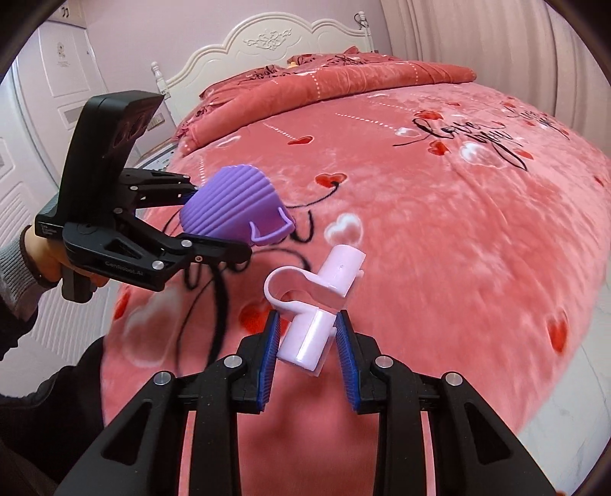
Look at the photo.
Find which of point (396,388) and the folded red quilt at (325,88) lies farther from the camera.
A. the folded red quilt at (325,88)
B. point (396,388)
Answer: A
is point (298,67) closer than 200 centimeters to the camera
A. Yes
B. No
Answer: A
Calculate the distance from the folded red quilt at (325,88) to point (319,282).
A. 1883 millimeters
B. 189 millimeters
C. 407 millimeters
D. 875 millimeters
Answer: D
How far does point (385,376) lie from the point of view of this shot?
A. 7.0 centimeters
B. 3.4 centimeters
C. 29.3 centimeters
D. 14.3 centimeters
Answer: A
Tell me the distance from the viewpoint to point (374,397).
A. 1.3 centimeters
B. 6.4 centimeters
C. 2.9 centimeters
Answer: B
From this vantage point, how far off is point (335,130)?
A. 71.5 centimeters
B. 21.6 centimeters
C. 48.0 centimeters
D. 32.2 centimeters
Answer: C
